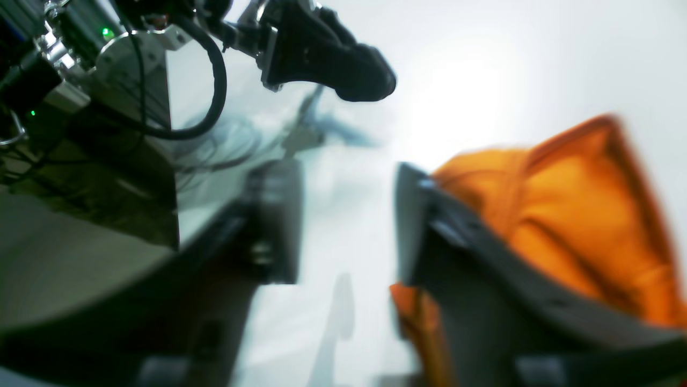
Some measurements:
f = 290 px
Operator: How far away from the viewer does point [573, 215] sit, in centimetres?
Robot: around 19.9 cm
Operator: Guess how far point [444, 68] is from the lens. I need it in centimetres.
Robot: around 29.7 cm
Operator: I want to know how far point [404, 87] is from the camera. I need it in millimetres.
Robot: around 299 mm
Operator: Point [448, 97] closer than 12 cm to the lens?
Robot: no
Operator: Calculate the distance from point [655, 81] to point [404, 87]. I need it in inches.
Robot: around 8.1 in
